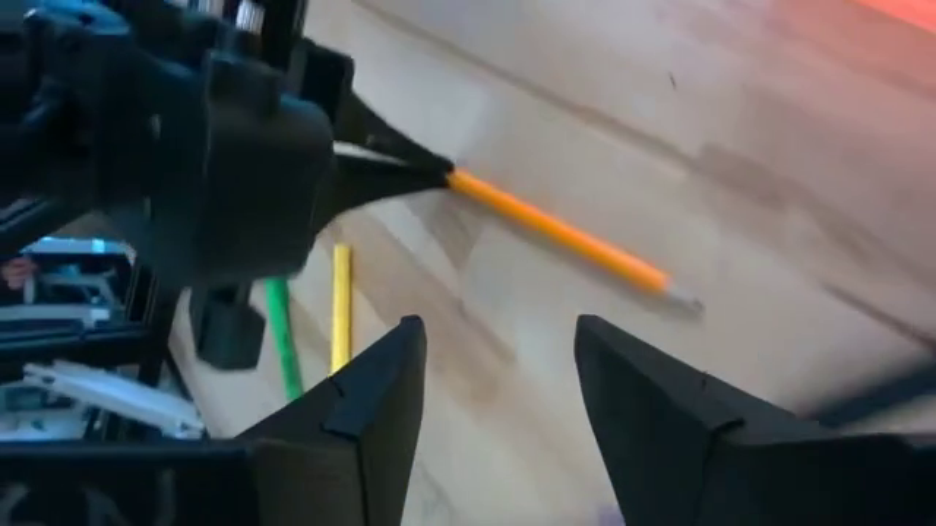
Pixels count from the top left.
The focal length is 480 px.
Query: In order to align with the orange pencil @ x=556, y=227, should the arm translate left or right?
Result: right
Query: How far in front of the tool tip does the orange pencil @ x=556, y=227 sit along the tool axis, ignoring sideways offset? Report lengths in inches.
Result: 4 in
